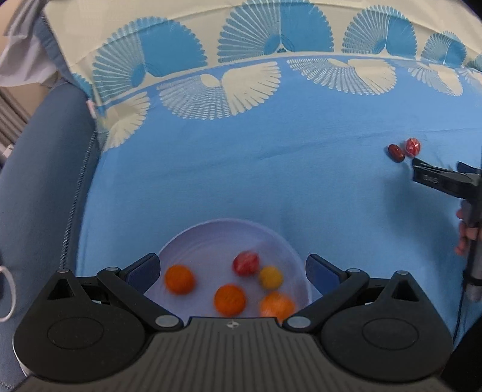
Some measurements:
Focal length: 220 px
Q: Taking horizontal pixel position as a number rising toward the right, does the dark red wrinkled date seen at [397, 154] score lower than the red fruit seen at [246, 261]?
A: no
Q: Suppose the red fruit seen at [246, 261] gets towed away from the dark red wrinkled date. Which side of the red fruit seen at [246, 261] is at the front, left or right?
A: left
